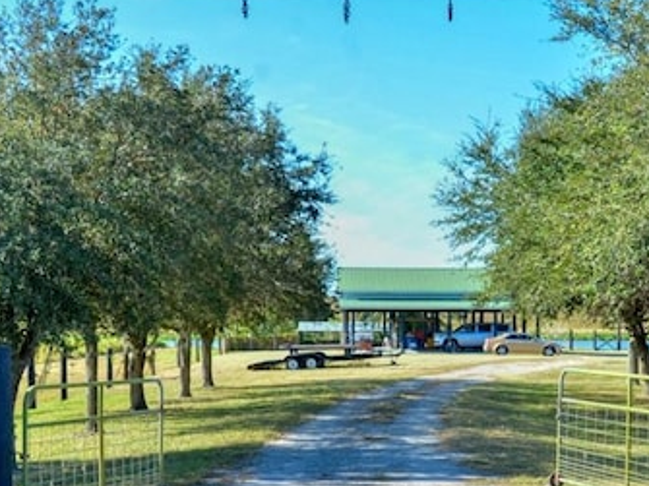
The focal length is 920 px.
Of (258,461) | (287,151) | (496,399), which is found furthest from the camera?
(287,151)

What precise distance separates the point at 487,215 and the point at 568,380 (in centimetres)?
863

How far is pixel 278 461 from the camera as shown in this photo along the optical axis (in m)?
11.7

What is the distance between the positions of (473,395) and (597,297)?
6923 mm

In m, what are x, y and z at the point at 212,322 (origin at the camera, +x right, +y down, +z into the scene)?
(-2.66, 1.90, 22.00)

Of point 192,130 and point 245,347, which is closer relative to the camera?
point 192,130

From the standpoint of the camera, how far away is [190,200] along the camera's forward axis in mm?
15602

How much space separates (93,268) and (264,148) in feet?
43.6

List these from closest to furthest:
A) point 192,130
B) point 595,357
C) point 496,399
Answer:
point 192,130 → point 496,399 → point 595,357

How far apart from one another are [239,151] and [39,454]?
1044 centimetres

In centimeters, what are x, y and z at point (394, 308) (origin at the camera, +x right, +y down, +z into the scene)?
(409, 385, 5333)

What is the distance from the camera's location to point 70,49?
50.4 feet

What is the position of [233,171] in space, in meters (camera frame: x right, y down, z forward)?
(-1.92, -1.51, 19.90)

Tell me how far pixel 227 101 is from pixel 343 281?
34751 mm

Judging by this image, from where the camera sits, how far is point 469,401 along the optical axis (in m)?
20.7

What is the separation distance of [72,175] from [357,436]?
18.8 ft

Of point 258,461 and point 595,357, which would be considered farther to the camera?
point 595,357

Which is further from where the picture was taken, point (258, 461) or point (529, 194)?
point (529, 194)

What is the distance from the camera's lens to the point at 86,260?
11961 mm

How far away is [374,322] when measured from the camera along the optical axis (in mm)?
64803

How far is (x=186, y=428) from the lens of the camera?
16.2 metres

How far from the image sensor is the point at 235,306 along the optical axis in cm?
2300

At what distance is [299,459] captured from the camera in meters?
11.8
